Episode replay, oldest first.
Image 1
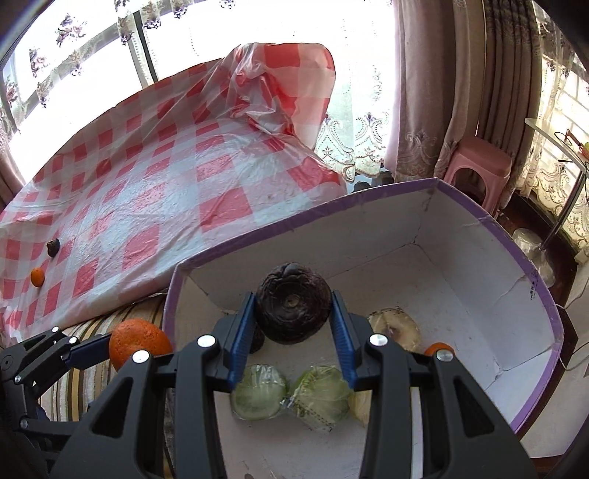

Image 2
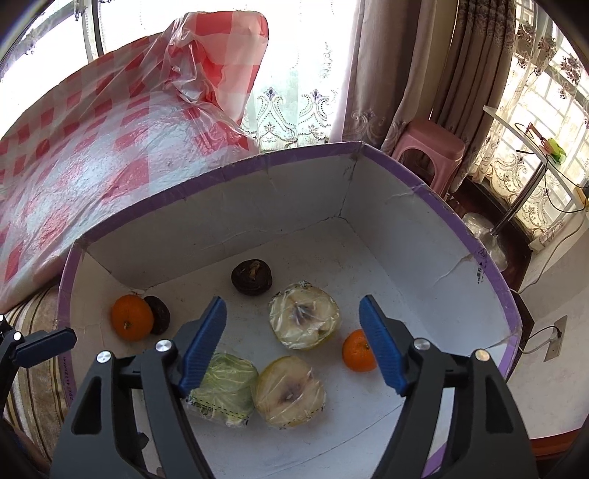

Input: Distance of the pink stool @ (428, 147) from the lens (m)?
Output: Roughly 0.754 meters
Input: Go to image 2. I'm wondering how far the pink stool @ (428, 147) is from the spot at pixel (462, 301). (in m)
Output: Roughly 0.841 meters
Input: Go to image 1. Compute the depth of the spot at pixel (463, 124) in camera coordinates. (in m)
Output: Roughly 0.648 meters
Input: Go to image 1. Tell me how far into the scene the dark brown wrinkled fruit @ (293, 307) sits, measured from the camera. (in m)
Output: Roughly 0.107 meters
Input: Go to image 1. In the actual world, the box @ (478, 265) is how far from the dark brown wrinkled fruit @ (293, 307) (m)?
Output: Roughly 0.231 meters
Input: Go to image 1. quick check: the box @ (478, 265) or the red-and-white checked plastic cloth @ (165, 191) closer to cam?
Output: The box
